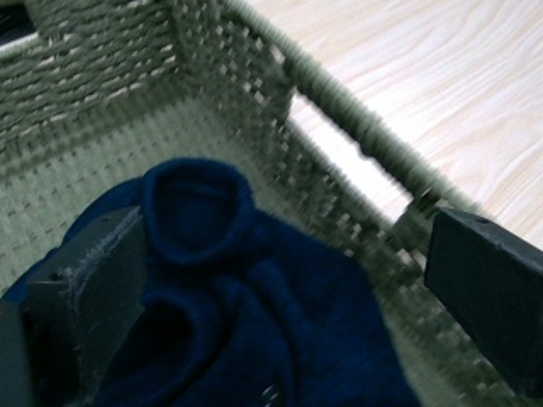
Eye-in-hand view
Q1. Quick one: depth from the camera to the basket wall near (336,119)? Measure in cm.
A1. ~15.8 cm

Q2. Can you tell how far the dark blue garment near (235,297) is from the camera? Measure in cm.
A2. ~16.4 cm

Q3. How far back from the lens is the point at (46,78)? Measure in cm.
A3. ~25.3 cm

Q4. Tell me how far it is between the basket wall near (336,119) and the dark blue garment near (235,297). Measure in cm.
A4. ~8.9 cm

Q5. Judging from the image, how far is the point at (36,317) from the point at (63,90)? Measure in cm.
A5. ~25.8 cm

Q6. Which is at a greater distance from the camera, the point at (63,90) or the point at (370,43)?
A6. the point at (370,43)

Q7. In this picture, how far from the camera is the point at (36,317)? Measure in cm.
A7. ~6.1 cm

